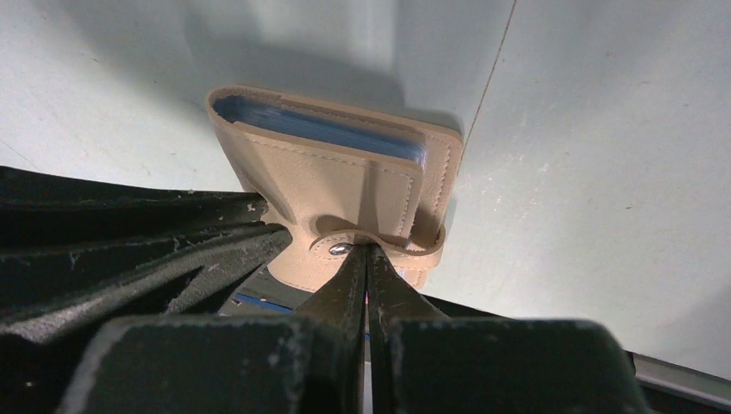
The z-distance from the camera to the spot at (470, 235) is 14 centimeters.
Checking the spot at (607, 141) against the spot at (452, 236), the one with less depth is the spot at (607, 141).
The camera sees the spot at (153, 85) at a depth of 12 centimeters.
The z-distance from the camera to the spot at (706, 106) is 8 centimeters.
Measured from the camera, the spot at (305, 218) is 14 centimeters away.
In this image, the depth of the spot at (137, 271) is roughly 9 centimeters.
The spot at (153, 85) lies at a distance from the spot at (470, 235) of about 12 centimeters.
